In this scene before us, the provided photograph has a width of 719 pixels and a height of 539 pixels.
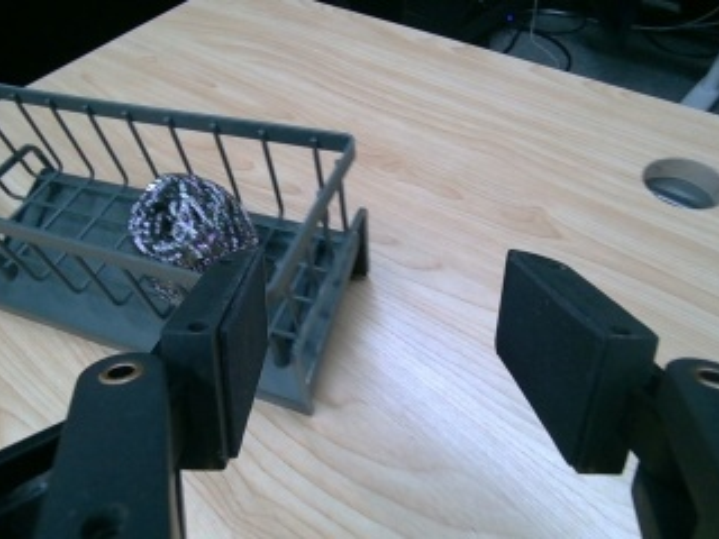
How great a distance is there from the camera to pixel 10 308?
29.1 cm

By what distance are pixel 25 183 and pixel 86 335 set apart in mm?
190

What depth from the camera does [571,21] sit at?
167.8cm

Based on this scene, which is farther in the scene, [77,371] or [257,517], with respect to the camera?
[77,371]

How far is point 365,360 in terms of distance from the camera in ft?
0.86

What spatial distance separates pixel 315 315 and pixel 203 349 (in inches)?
6.66

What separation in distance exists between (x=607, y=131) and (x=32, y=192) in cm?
40.0

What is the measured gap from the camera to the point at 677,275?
0.920 feet

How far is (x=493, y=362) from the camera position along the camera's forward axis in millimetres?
256

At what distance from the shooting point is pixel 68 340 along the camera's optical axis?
11.16 inches

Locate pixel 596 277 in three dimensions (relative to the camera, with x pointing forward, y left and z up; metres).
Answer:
(0.283, -0.136, -0.005)

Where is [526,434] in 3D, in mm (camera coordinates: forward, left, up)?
(232, -79, -78)

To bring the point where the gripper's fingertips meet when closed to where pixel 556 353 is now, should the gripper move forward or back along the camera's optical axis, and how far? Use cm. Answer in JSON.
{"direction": "back", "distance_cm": 2.6}

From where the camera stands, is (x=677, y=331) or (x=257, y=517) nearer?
(x=257, y=517)

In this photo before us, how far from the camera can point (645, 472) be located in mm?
74

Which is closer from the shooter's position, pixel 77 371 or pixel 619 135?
pixel 77 371

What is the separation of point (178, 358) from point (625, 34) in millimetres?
1626

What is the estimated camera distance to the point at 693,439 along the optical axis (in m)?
0.06

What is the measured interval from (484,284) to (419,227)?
58 millimetres

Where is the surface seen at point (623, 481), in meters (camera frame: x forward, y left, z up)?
(0.217, -0.116, -0.093)

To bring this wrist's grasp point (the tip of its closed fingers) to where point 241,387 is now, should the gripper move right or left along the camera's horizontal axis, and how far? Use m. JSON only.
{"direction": "left", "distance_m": 0.025}

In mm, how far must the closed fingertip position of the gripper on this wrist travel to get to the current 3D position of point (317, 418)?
149

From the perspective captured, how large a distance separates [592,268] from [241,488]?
22.5 centimetres

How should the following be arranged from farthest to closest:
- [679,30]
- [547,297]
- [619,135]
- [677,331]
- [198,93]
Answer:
1. [679,30]
2. [198,93]
3. [619,135]
4. [677,331]
5. [547,297]

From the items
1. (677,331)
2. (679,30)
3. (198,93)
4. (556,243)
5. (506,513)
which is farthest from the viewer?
(679,30)

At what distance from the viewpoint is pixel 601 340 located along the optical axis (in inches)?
2.94

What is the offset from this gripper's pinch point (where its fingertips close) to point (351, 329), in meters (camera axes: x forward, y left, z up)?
(0.161, 0.009, -0.025)
